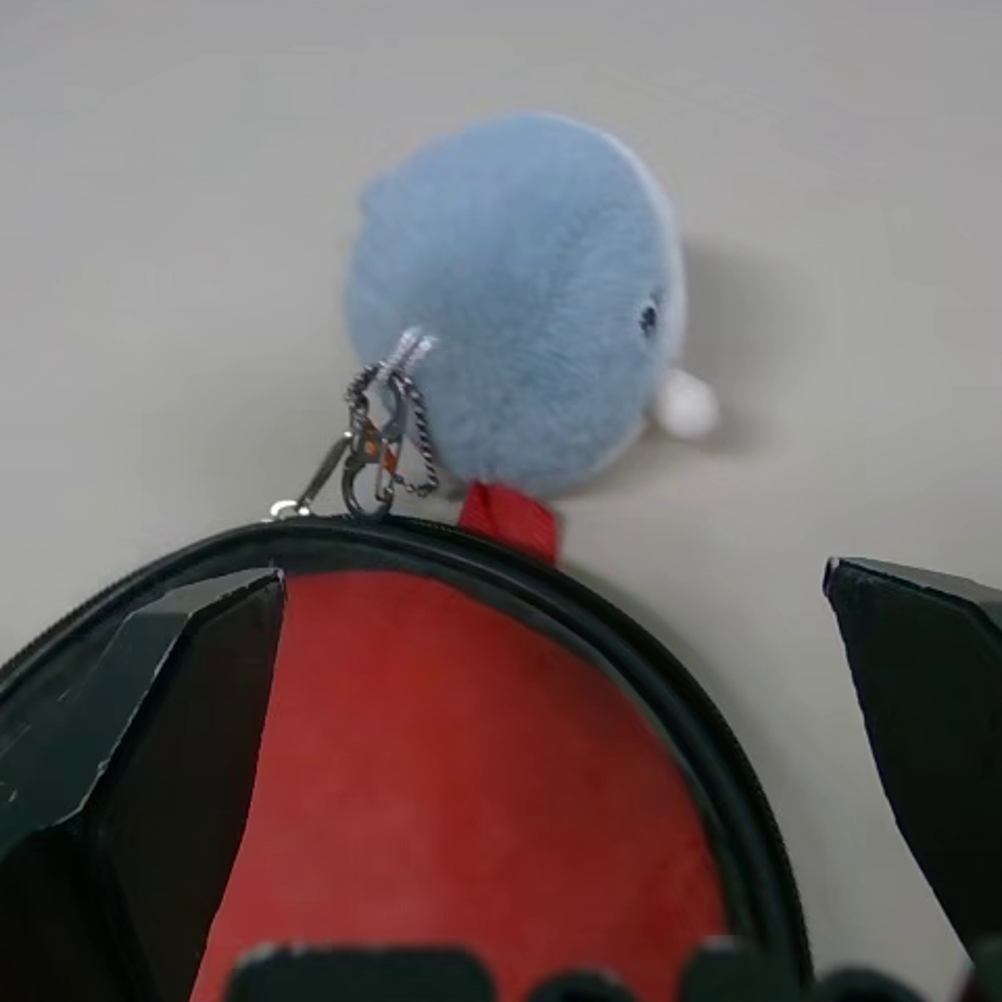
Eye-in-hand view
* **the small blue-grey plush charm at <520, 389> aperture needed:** 2.5 inches
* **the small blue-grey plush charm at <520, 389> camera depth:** 6.6 inches
